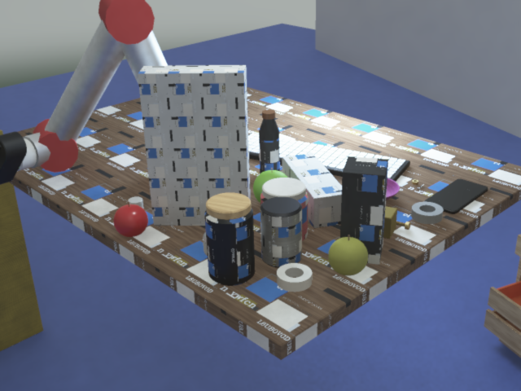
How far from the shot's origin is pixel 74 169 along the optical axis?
5.317 ft

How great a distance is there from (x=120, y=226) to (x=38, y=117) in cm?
378.6

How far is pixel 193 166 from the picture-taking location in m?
1.290

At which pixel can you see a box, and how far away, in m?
(194, 138), 1.264 m

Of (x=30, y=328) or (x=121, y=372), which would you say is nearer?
(x=121, y=372)

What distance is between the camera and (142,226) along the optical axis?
1.292m

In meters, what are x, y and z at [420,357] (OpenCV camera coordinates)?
(0.566, 0.571, 2.364)

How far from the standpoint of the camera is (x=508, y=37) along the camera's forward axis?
162.83 inches

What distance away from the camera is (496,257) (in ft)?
9.682

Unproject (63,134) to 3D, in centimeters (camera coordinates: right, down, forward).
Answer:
(-43.8, -13.5, 149.0)

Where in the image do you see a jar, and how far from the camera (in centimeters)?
(229, 239), 110.4 centimeters

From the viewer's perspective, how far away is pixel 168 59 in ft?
20.268

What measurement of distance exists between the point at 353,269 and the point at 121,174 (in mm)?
682

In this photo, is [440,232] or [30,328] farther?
[30,328]

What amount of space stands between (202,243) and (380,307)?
151.2 cm

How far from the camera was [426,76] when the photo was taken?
16.231ft

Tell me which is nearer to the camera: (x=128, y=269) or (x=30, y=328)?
(x=30, y=328)

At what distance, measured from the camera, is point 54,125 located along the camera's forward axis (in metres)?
1.484

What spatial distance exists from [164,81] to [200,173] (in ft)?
0.633
